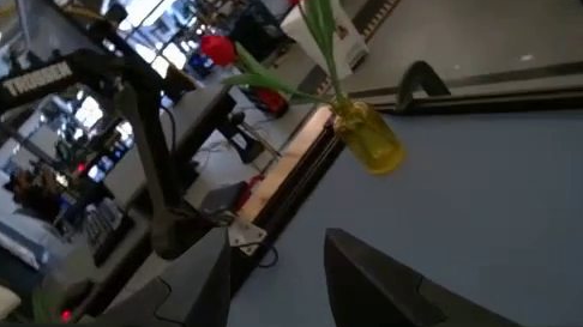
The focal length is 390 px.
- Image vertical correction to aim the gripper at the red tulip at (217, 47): up
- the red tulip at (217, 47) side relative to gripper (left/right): left
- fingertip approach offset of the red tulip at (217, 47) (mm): 421
